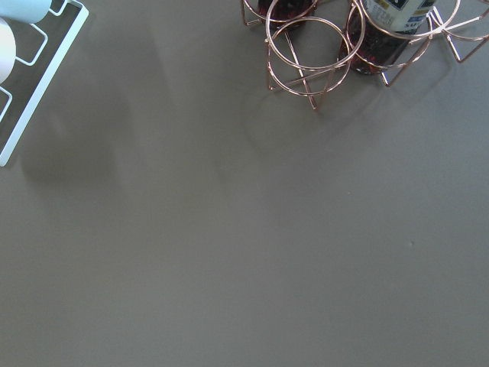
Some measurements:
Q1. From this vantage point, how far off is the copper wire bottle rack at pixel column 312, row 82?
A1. ~17 inches.

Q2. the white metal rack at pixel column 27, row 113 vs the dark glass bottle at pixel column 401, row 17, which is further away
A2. The white metal rack.

